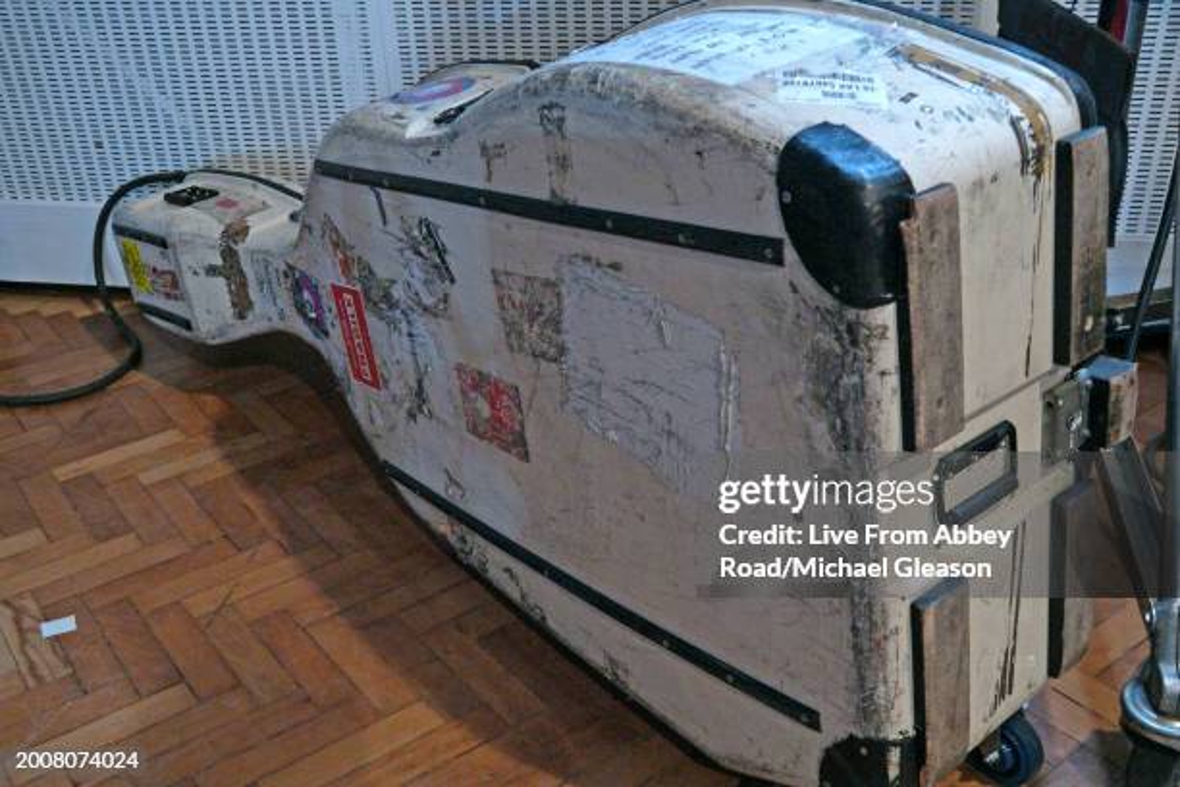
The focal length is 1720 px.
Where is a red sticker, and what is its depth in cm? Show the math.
Pixel: (355, 334)
Opposite edges: (338, 284), (371, 386)
Apparent span = sqrt((371 - 338)^2 + (386 - 284)^2) = 107 px
Physical span ≈ 18.6 cm
Distance = focal length * physical span / apparent span = 1720 * 18.6 / 107 = 299.0 cm
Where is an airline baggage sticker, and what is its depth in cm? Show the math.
Pixel: (725, 45)
Opposite edges: (563, 60), (860, 33)
Apparent span = sqrt((860 - 563)^2 + (60 - 33)^2) = 298 px
Physical span ≈ 39.4 cm
Distance = focal length * physical span / apparent span = 1720 * 39.4 / 298 = 227.4 cm
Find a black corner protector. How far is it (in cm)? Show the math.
Pixel: (845, 213)
Opposite edges: (818, 126), (876, 305)
Apparent span = sqrt((876 - 818)^2 + (305 - 126)^2) = 188 px
Physical span ≈ 22.3 cm
Distance = focal length * physical span / apparent span = 1720 * 22.3 / 188 = 204.0 cm
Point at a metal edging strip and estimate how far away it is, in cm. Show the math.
Pixel: (569, 215)
Opposite edges: (315, 168), (781, 253)
Apparent span = sqrt((781 - 315)^2 + (253 - 168)^2) = 474 px
Physical span ≈ 62.1 cm
Distance = focal length * physical span / apparent span = 1720 * 62.1 / 474 = 225.3 cm
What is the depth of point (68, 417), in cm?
374.4
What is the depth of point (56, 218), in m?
4.29
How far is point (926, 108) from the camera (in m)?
2.13
